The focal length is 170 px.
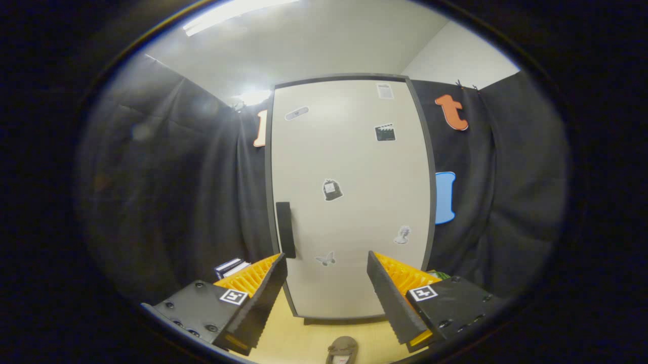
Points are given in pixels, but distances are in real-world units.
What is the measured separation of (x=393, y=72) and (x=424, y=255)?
281.8 cm

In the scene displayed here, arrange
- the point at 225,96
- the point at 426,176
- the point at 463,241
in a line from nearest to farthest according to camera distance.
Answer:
the point at 426,176 < the point at 463,241 < the point at 225,96

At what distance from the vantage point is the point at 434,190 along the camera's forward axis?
314mm

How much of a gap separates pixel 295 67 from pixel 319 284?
8.842ft

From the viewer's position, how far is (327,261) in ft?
1.118

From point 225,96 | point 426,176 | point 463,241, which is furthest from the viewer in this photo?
point 225,96

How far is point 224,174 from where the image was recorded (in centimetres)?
83.1

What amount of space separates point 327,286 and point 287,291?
0.403 feet

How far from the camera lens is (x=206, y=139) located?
703 millimetres

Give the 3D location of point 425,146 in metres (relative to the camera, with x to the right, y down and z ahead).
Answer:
(0.215, -0.107, 0.311)

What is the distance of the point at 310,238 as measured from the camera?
0.343 metres

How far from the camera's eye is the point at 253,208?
2.920 ft

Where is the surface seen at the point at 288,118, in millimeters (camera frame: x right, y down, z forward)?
(-90, -184, 341)

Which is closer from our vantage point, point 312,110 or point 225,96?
point 312,110

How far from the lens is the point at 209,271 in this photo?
61.2cm

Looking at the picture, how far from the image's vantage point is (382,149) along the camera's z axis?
0.319m

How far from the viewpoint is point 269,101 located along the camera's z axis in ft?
1.145

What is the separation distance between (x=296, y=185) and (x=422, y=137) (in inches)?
11.99

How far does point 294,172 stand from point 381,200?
0.193 m

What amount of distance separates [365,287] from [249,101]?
4.882 ft

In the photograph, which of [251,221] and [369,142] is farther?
[251,221]

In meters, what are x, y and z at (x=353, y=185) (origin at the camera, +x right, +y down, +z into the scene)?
(0.049, -0.006, 0.328)

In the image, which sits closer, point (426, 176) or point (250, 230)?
point (426, 176)
